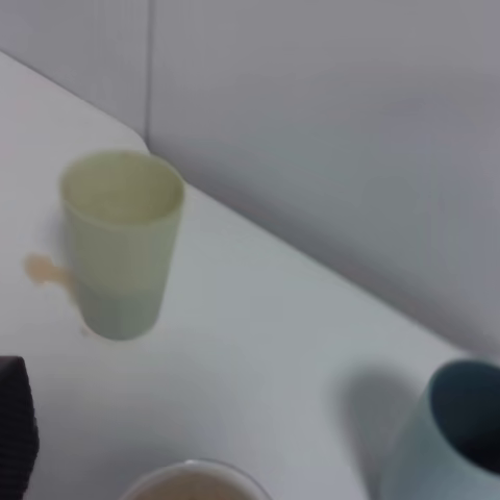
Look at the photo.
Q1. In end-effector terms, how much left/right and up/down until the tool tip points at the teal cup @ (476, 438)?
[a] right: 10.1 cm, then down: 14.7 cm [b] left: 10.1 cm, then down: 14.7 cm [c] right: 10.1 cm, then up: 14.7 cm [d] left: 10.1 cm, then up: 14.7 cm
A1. [a]

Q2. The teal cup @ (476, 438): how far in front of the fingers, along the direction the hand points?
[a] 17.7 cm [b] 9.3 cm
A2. [a]

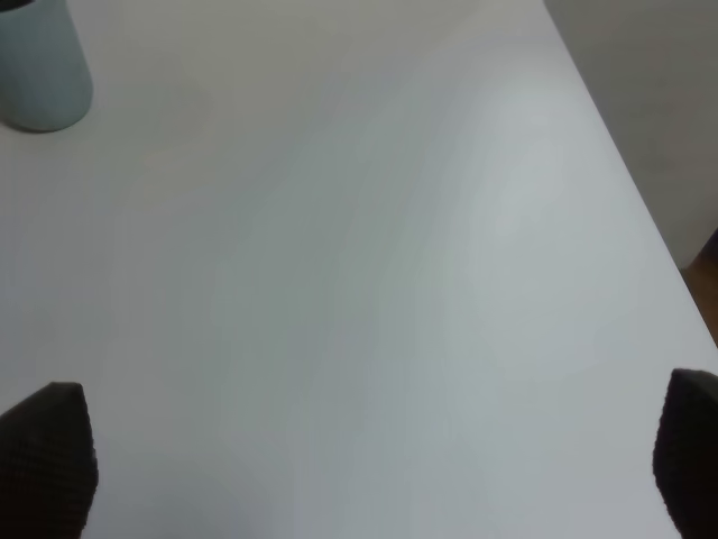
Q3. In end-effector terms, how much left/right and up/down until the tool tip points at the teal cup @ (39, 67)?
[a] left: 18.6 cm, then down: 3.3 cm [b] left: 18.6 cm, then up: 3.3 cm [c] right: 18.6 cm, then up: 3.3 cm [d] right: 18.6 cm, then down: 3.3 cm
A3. [b]

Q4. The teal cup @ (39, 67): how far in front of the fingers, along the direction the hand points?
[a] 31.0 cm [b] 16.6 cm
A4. [a]

